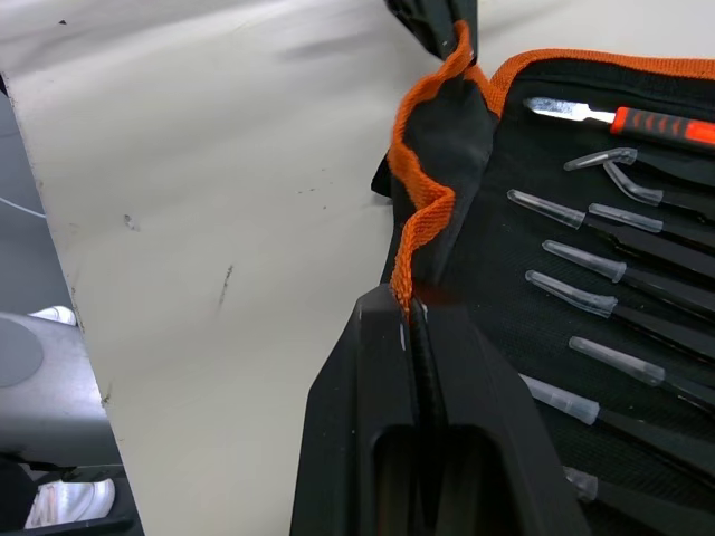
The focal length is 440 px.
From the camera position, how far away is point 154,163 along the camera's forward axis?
17.8 cm

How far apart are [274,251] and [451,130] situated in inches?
2.93

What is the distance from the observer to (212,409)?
116mm

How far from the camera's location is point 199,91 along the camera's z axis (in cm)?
20.9

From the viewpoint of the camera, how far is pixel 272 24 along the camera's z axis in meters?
0.245

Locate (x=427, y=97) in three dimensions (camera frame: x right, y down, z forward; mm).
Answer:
(24, -56, 145)

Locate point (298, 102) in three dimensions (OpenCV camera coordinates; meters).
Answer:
(-0.026, -0.075, 0.200)

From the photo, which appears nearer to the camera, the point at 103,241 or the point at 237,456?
the point at 237,456

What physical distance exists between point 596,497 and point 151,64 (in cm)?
25.9

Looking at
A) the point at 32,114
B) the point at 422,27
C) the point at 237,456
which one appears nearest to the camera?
the point at 237,456

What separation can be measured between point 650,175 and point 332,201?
11.6 centimetres

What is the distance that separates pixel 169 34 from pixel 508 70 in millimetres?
187

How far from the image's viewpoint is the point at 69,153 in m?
0.185

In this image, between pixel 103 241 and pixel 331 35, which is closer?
pixel 103 241

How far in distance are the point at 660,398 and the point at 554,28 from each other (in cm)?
19.5

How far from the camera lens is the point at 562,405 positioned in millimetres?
108

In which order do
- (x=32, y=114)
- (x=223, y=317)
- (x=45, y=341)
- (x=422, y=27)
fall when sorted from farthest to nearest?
(x=45, y=341), (x=32, y=114), (x=422, y=27), (x=223, y=317)

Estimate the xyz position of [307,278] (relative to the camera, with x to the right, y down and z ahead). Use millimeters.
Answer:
(-15, 4, 140)

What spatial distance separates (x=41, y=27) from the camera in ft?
0.840

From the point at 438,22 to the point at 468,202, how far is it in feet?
0.220

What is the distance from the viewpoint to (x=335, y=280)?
13.8cm

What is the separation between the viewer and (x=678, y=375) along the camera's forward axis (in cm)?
11.1

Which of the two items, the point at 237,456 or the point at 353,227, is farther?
the point at 353,227
